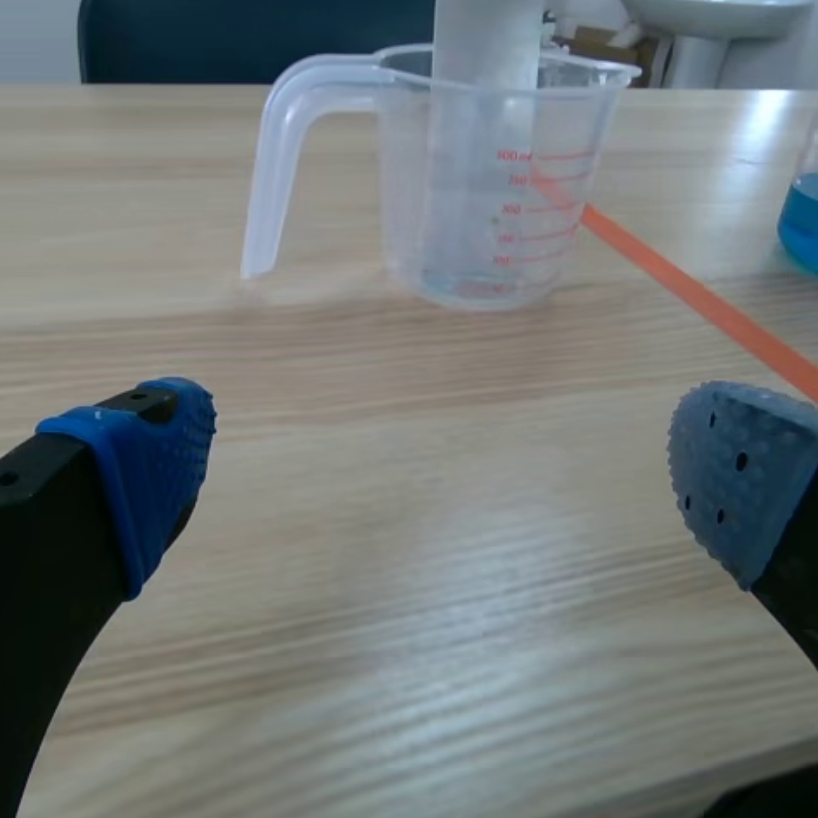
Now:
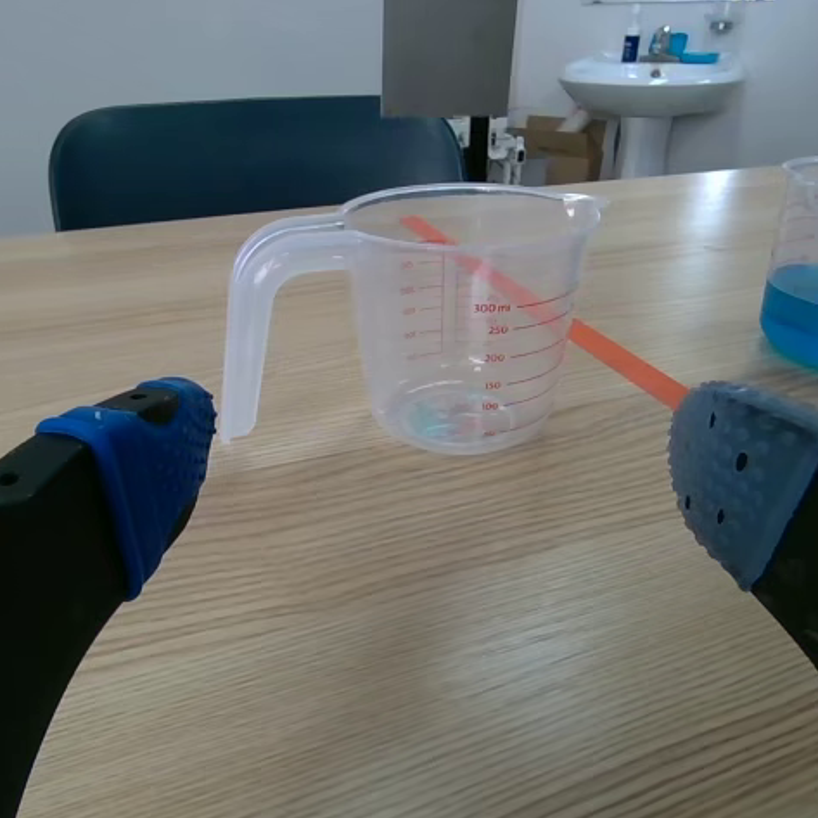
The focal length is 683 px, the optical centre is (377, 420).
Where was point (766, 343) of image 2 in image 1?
[781, 248]
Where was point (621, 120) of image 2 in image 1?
[676, 38]
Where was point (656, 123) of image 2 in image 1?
[712, 45]
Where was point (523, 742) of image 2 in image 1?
[495, 538]
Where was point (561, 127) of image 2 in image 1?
[611, 41]
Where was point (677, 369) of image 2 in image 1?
[688, 262]
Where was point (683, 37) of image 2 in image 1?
out of view
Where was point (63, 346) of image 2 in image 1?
[89, 186]
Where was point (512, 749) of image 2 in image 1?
[485, 542]
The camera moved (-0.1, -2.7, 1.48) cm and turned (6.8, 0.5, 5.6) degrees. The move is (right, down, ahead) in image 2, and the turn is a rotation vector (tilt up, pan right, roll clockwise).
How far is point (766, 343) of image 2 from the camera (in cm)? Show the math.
Same point in image 1: (781, 248)
Lens distortion: small
With the camera's turn undone = (781, 248) rotated by (-6.8, -0.5, -5.6) degrees = (749, 296)
Shift in y = 296 − 343 = -47 px
Pixels from centre = 296 − 420 = -124 px
Depth = (focal length × move down − pixels from centre × move ahead) ÷ shift = (683 × (-2.7) − (-124) × 1.48) ÷ (-47) = (-1844.1 − (-183.52)) ÷ (-47) = -1660.58 ÷ (-47) = 35.3 cm
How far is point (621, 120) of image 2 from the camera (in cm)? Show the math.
Same point in image 1: (676, 38)
Lens distortion: small
With the camera's turn undone = (676, 38) rotated by (-6.8, -0.5, -5.6) degrees = (619, 114)
Shift in y = 114 − 120 = -6 px, too small to triangulate
Depth by eye ≈ 220.1 cm
